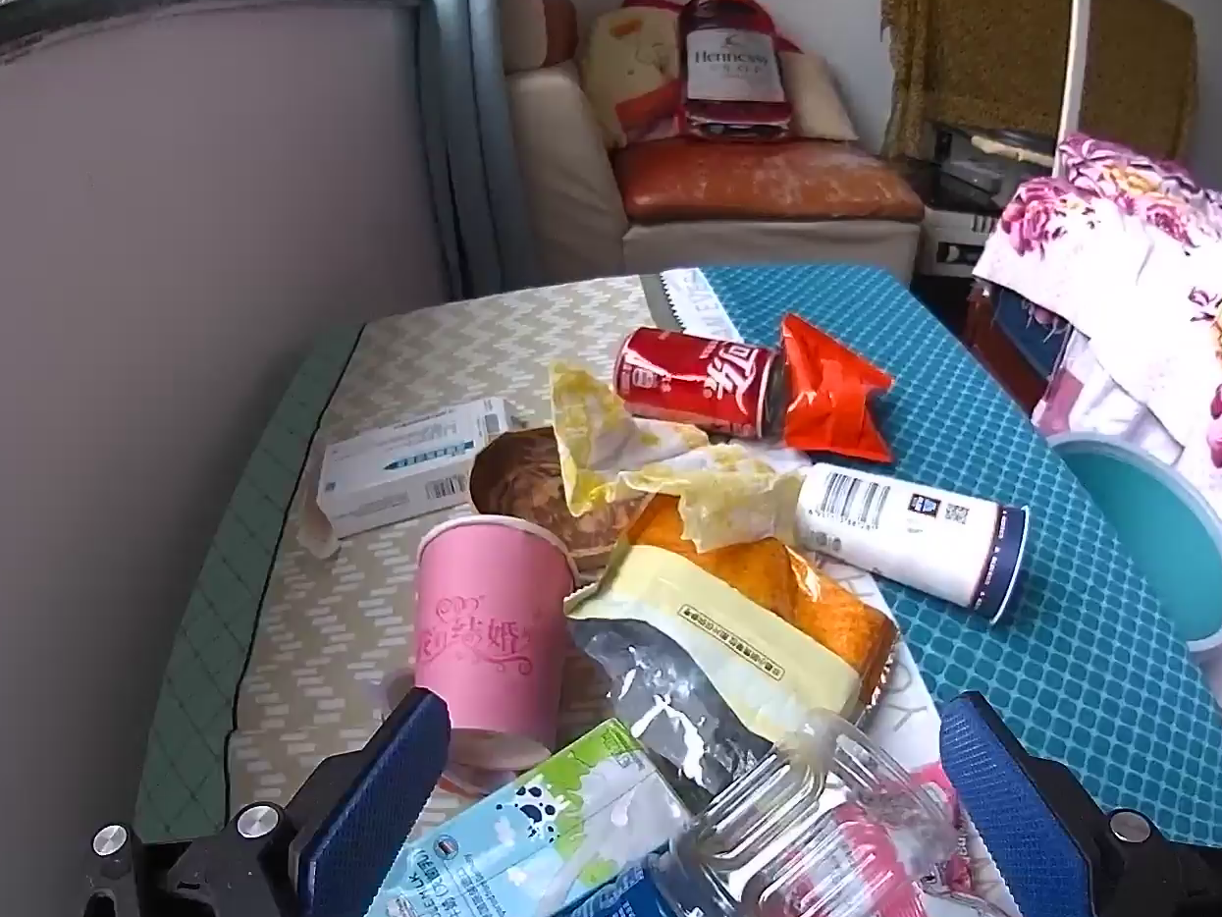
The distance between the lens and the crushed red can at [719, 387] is 34 centimeters.
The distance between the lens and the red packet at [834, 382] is 35 centimeters.
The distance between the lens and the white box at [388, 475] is 33 centimeters.
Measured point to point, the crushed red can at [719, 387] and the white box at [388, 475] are 21 centimeters apart.
